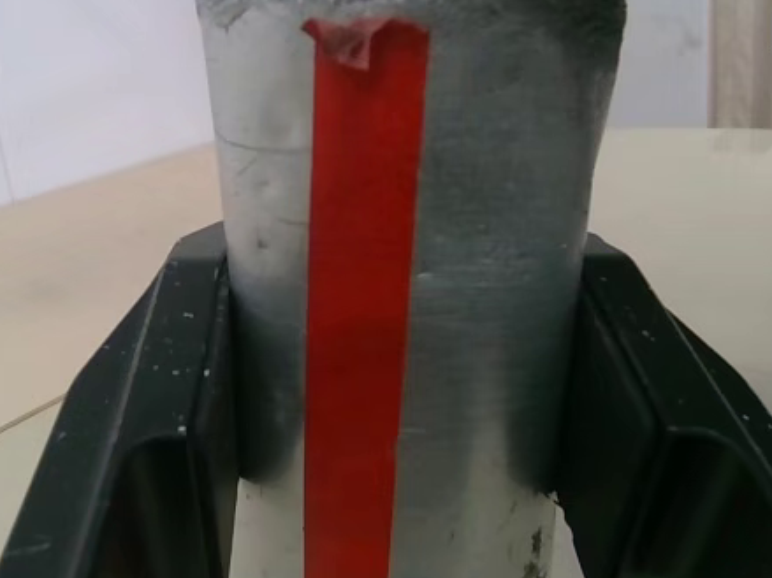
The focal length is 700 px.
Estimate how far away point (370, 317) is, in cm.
6.4
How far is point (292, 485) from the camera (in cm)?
7.7
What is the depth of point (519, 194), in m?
0.06
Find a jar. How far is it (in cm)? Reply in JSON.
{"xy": [410, 213], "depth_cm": 6.1}
